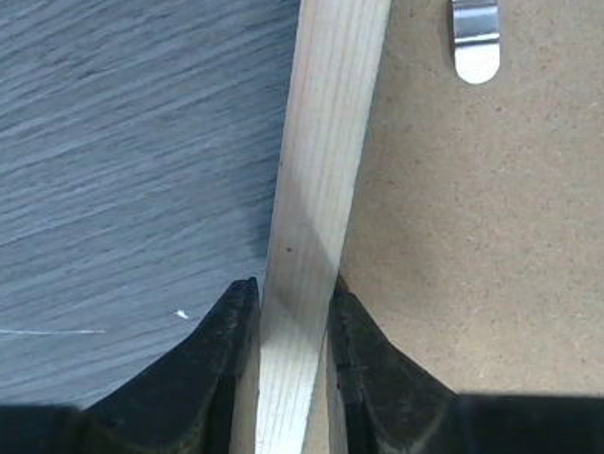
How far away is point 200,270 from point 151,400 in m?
0.08

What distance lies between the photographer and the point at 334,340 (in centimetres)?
11.3

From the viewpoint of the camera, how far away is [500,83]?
0.428 ft

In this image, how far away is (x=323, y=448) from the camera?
0.18 meters

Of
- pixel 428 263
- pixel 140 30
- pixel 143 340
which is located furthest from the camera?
pixel 143 340

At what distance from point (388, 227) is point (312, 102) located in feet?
0.13

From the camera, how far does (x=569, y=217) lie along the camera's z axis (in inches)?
5.63

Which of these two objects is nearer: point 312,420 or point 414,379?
point 414,379

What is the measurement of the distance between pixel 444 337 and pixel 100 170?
91 millimetres

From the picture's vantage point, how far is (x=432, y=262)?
15.4cm

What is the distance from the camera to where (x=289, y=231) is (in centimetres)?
13.7

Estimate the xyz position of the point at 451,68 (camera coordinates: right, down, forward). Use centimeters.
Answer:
(2.9, -3.1, 13.0)

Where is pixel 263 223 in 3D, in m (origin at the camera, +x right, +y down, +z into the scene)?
(-0.009, -0.001, 0.154)

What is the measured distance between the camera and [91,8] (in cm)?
13.1

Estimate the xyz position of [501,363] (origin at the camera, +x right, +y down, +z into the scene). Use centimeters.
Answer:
(5.0, 3.4, 16.5)

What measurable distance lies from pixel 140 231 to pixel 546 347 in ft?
0.33

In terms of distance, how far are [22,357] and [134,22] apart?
10.3 centimetres

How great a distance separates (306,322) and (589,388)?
0.08 meters

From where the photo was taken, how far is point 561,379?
0.17 metres

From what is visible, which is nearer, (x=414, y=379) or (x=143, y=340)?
(x=414, y=379)

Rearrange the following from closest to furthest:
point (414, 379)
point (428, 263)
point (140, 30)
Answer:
point (414, 379), point (140, 30), point (428, 263)

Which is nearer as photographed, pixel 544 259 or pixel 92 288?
pixel 544 259

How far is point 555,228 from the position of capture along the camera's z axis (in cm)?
14.5
